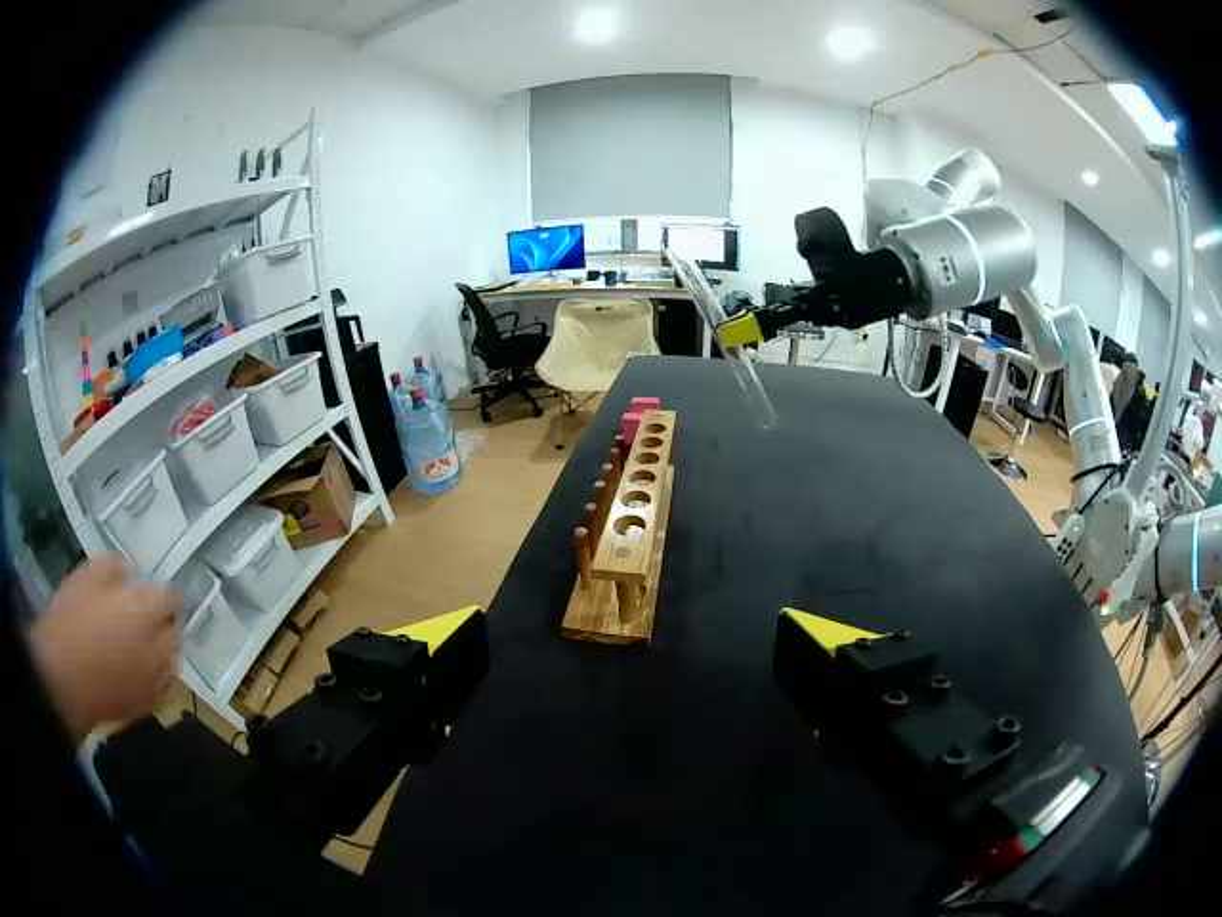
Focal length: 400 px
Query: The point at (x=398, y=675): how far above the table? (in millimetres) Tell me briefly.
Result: Its height is 199 mm.
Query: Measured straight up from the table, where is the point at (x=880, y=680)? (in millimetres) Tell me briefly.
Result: It's 199 mm up.
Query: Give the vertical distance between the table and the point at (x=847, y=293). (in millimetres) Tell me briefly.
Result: It's 240 mm up.
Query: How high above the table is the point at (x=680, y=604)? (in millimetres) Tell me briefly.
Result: Its height is 0 mm.
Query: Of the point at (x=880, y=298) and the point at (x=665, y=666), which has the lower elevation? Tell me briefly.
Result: The point at (x=665, y=666) is lower.
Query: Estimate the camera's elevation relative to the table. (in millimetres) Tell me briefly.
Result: The camera is at 264 mm.
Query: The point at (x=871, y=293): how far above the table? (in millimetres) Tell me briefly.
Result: It's 244 mm up.
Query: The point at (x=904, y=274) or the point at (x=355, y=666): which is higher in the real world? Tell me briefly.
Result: It's the point at (x=904, y=274).
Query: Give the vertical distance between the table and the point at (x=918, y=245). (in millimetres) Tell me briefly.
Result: It's 300 mm up.
